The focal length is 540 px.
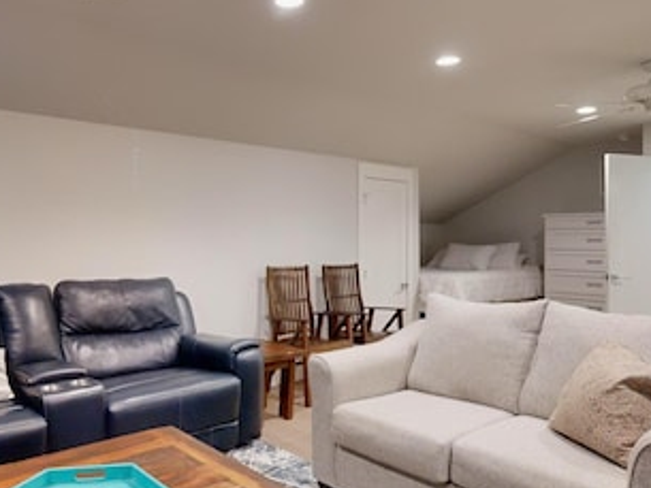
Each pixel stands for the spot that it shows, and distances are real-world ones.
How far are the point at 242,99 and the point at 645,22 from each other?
2.58m

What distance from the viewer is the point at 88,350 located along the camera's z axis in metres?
3.20

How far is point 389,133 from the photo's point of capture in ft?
18.2

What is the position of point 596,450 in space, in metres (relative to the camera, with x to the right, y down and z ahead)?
(0.92, 0.72, 2.07)

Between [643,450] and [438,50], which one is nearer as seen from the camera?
[643,450]

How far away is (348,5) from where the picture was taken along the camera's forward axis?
2.85m

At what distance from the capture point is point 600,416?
2.07 meters

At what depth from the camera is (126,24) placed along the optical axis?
116 inches

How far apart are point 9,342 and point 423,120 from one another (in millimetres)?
4147

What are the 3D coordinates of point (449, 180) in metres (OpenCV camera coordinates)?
(1.50, -0.83, 7.25)

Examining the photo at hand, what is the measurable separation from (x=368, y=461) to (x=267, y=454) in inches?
36.9

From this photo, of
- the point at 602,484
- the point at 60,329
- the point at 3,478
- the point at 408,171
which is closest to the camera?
the point at 3,478

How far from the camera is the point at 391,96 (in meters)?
4.74

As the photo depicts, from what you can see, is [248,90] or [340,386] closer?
[340,386]

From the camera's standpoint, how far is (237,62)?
366 centimetres

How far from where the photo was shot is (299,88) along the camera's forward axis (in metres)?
4.32

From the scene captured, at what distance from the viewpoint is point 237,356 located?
130 inches

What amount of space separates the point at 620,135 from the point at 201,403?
6209mm

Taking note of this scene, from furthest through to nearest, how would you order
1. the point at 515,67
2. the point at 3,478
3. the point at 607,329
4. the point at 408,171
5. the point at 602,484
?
the point at 408,171 → the point at 515,67 → the point at 607,329 → the point at 602,484 → the point at 3,478

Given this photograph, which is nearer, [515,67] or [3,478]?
[3,478]

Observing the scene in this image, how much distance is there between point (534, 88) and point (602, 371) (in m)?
3.10

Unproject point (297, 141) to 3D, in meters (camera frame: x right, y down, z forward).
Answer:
(-0.31, -0.97, 5.13)

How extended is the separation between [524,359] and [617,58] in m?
2.44
